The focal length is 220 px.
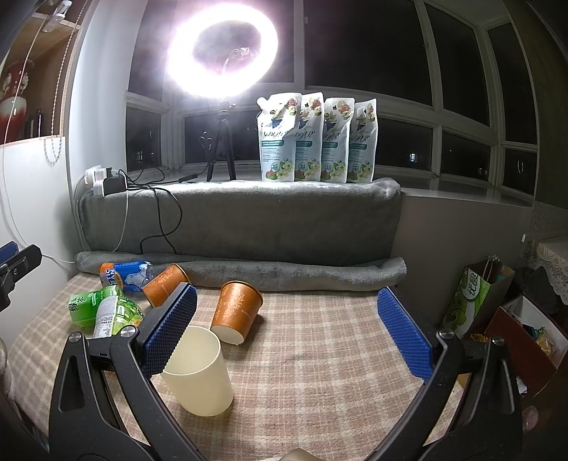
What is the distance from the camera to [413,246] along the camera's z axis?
1.501ft

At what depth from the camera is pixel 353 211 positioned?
1.403 feet

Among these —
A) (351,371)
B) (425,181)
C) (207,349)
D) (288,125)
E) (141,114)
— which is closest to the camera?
(207,349)

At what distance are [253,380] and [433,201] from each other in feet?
1.652

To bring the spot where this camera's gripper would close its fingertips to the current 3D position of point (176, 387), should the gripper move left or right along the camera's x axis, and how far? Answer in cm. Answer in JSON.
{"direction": "left", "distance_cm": 10.6}

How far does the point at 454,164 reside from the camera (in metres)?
1.133

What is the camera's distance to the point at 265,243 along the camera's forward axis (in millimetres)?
450

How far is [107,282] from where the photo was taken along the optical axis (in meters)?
0.339

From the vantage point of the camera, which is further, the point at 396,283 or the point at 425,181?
the point at 425,181

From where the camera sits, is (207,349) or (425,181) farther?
(425,181)

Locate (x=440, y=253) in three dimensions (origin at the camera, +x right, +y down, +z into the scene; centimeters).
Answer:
(40.7, 7.8, 46.6)

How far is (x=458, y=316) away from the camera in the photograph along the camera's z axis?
0.467 metres

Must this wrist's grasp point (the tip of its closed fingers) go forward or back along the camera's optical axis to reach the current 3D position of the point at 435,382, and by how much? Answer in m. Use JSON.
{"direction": "back", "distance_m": 0.089}

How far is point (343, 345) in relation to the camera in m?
0.290

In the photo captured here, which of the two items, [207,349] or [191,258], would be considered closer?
[207,349]

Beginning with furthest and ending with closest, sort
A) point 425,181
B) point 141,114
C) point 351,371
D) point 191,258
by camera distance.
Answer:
point 425,181
point 141,114
point 191,258
point 351,371

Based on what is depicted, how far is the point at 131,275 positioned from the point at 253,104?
1046 mm

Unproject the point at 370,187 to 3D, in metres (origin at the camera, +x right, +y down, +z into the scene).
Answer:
(0.177, -0.077, 0.430)

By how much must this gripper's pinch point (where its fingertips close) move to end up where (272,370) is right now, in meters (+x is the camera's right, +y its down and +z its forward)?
(-0.020, 0.163, 0.122)

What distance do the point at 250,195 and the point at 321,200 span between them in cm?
13.8

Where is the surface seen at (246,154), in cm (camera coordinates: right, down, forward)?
(-22.6, -40.2, 120.1)

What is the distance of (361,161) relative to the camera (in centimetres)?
52.1

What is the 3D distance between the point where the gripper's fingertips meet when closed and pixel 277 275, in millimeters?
299

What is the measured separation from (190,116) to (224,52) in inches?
31.52

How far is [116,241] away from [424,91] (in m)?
1.715

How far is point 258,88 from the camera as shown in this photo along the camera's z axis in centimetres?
102.6

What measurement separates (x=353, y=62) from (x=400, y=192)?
1051 mm
